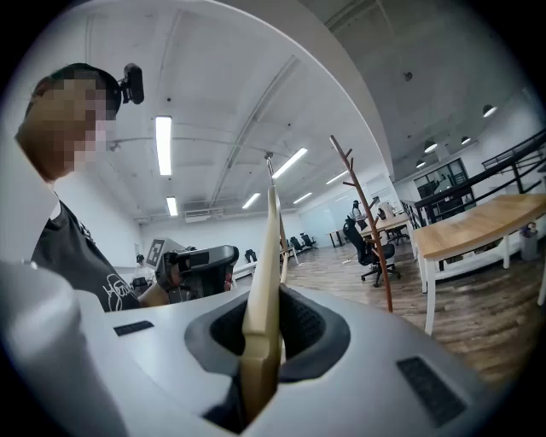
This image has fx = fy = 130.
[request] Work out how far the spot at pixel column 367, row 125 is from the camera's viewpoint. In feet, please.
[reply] 4.1 feet
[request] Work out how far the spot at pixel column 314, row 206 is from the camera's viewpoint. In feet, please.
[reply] 19.6 feet
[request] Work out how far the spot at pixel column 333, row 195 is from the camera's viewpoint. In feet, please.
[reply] 18.0 feet
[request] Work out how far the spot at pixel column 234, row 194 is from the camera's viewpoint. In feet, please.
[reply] 17.2 feet
